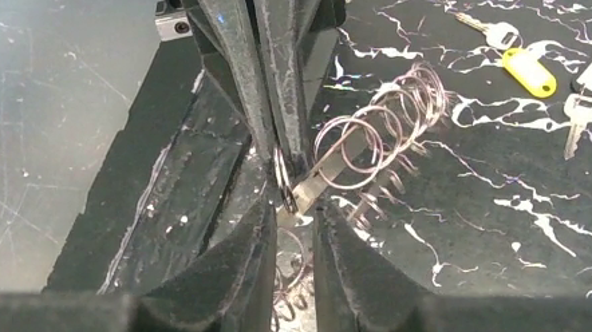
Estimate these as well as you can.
1. To push the silver key at (580, 107) off the nearer of the photo's left and right edges, which side of it do I poke, left or right?
Left
2. If this photo were printed as a transparency, would the yellow key at (523, 66) appear on the left or right when viewed face-down?
Left
